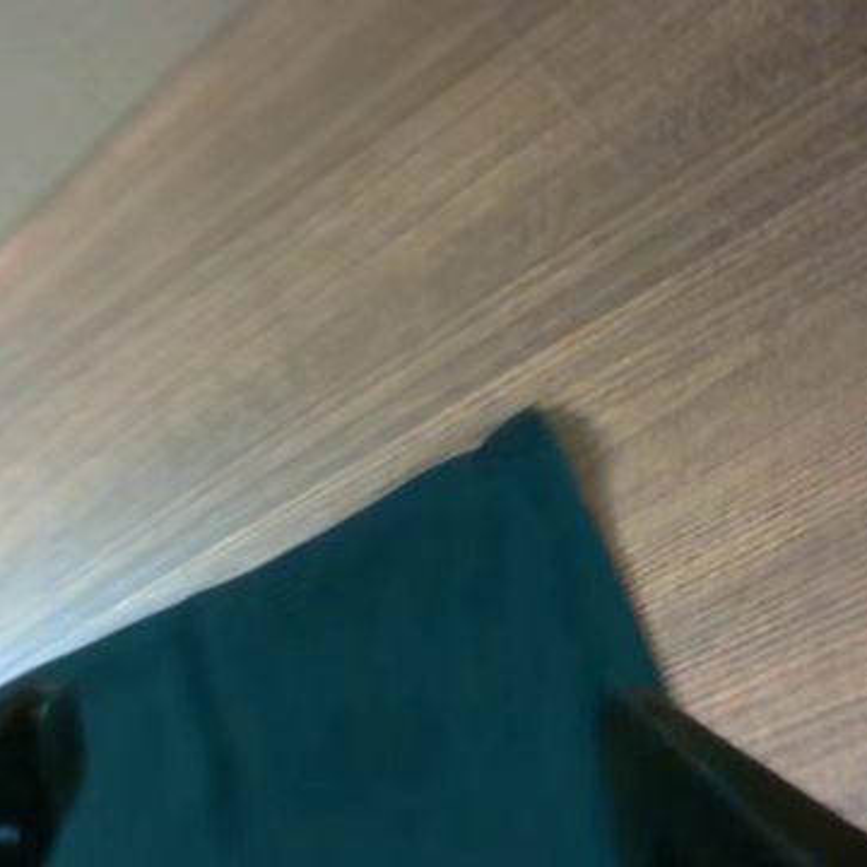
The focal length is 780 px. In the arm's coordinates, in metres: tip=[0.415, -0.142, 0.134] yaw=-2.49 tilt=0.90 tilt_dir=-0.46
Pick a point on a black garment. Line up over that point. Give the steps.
Black garment: pixel (369, 675)
Going straight down, the gripper lands at: (592, 720)
Gap right in the image ≈ -0.068 m
Gap up in the image ≈ 0.013 m
Image right, in the arm's axes = (cos(yaw), sin(yaw)) = (cos(-2.49), sin(-2.49)) = (-0.795, -0.606)
Image up, in the arm's axes = (-sin(yaw), cos(yaw)) = (0.606, -0.795)
Move = gap right · image right + gap up · image up = -0.068 · (-0.795, -0.606) + 0.013 · (0.606, -0.795) = (0.062, 0.031) m
New position = tip + move = (0.415, -0.142) + (0.062, 0.031) = (0.477, -0.111) m
Length of the move = √(0.062² + 0.031²) = 0.069 m
Already lined up (within 0.02 m)? 0.069 ≥ 0.02, so no
